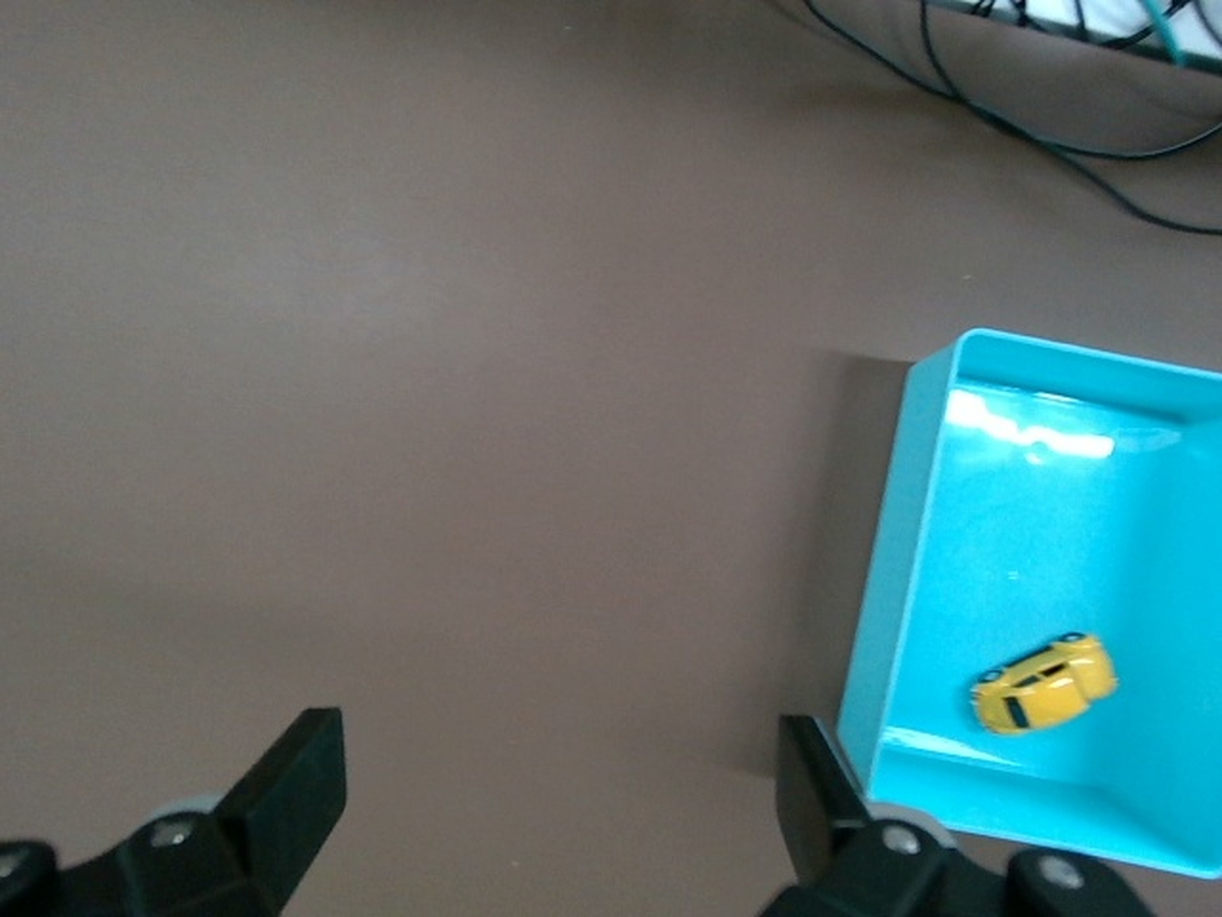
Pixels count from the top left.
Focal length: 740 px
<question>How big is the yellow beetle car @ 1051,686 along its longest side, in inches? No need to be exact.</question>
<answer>4 inches, roughly.</answer>
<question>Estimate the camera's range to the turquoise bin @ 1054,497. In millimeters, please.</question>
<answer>Its depth is about 567 millimeters.</answer>
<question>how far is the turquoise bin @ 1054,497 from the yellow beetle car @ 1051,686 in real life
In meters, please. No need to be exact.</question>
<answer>Approximately 0.14 meters.</answer>
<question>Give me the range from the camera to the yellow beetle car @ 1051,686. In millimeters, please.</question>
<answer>I'd say 538 millimeters.</answer>
